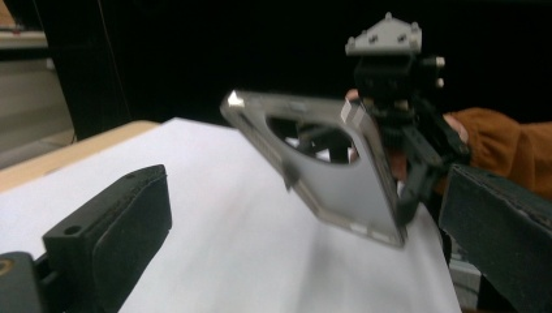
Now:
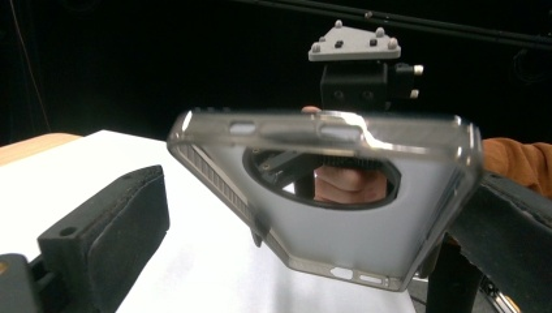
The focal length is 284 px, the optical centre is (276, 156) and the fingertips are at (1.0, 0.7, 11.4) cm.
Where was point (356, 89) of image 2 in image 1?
[383, 78]
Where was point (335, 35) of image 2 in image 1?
[376, 30]
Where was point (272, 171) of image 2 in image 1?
[310, 140]
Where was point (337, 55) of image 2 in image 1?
[368, 50]
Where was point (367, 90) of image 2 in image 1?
[392, 80]
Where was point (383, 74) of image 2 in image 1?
[407, 66]
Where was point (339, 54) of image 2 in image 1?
[370, 49]
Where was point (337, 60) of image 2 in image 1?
[368, 55]
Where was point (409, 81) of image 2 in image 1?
[433, 72]
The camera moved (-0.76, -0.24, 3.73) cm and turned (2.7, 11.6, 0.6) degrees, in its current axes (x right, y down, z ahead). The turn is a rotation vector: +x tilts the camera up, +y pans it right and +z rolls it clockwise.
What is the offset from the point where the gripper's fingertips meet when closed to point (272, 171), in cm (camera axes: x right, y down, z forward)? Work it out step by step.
Same point in image 1: (310, 140)
Lens distortion: too large to triangulate
Estimated depth ≈ 17.8 cm
Right of the camera = (x - centre x) * depth / focal length = (272 - 276) * 17.8 / 284 = -0.3 cm
Down from the camera = (y - centre y) * depth / focal length = (171 - 156) * 17.8 / 284 = 0.9 cm
Offset = (right, down, depth) - fingertips = (-0.3, 0.9, 17.8) - (1.0, 0.7, 11.4) = (-1.3, 0.2, 6.4) cm
Between the fingers? no
